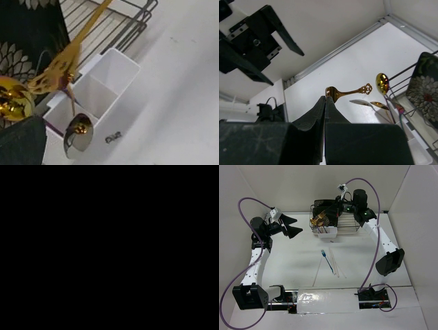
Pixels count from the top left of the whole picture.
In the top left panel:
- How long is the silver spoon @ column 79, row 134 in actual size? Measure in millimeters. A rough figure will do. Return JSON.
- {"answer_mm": 42}
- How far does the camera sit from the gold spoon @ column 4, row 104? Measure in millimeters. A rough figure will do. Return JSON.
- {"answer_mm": 320}
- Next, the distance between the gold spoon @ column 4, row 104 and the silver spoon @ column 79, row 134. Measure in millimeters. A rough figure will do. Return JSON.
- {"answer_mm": 71}
